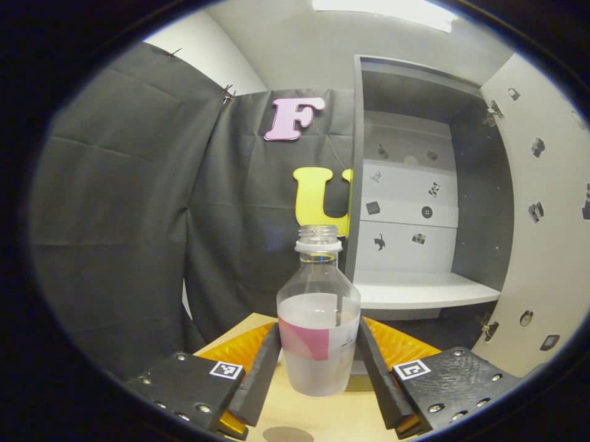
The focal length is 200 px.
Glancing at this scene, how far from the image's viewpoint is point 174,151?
869mm

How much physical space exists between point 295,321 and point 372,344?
54 millimetres

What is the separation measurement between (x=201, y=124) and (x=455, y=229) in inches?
57.70

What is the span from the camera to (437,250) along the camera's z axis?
21.15 inches

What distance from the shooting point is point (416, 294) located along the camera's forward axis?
34.2 cm

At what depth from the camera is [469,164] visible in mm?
431

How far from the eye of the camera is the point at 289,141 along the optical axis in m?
0.979

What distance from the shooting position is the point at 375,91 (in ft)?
1.532

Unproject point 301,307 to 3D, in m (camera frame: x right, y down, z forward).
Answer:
(0.003, 0.064, 0.118)

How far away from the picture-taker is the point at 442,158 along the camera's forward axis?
21.64 inches

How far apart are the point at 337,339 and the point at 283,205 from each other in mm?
850

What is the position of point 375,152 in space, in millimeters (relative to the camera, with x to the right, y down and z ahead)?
(280, -282, 621)

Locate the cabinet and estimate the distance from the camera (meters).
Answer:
(418, 202), 0.568 meters

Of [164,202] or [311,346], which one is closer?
[311,346]

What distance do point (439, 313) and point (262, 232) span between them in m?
0.875

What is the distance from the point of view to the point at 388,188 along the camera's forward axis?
60.1 centimetres

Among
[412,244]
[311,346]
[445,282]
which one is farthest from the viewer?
[412,244]

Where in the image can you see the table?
(320, 417)

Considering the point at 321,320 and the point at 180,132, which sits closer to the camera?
the point at 321,320
